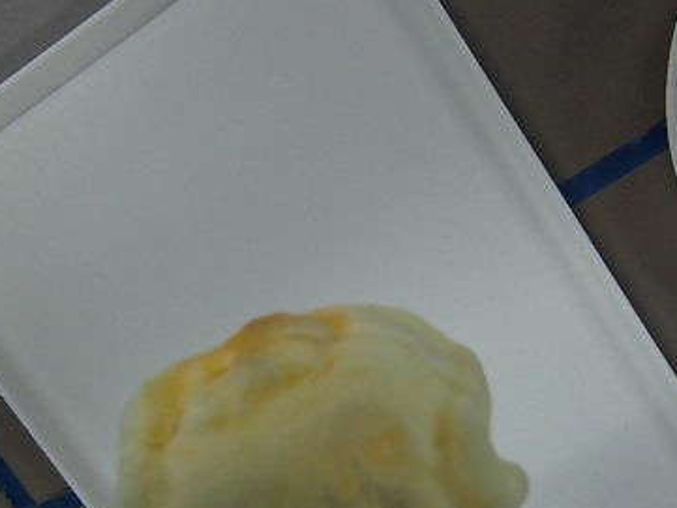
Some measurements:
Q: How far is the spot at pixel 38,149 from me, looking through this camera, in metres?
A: 0.336 metres or so.
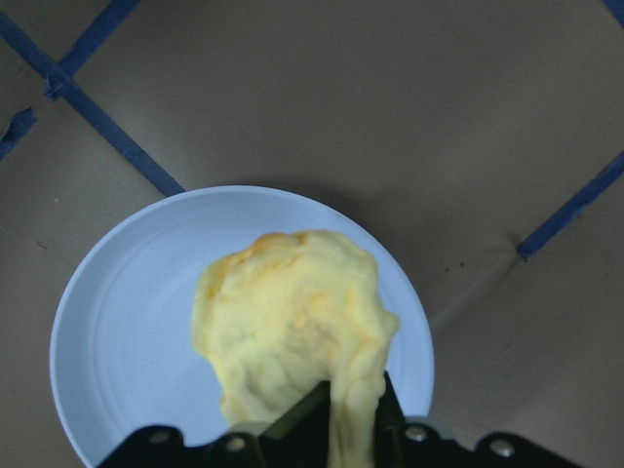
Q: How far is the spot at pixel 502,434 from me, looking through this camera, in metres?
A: 0.108 metres or so.
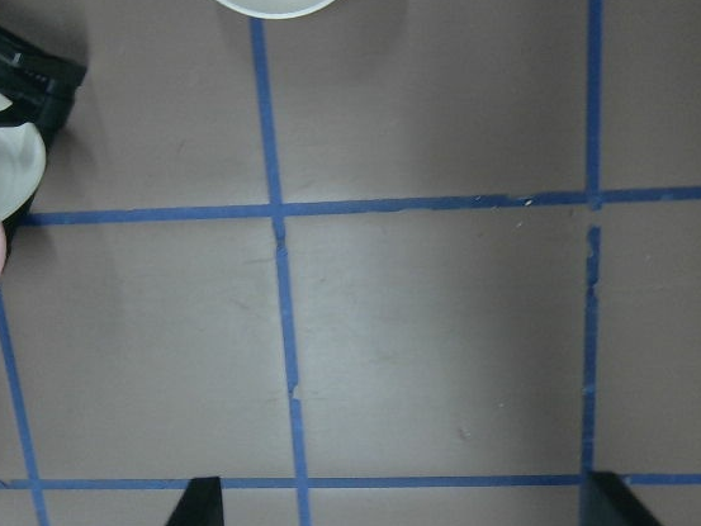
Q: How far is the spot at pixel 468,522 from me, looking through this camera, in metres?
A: 0.502 metres or so.
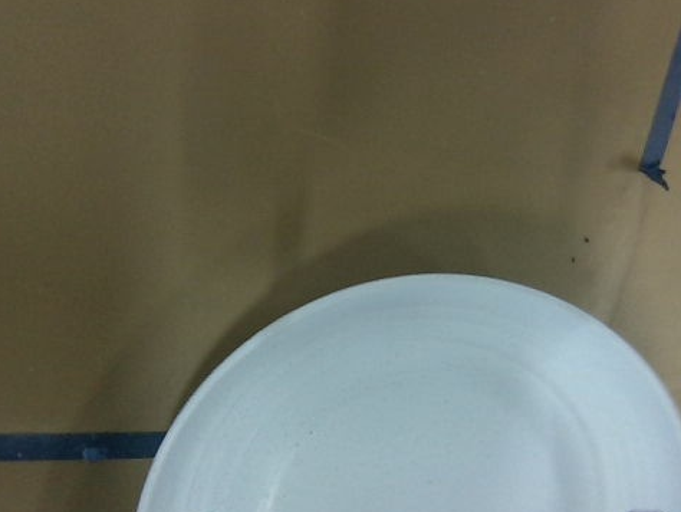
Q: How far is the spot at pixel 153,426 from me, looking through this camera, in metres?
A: 0.224 metres or so.
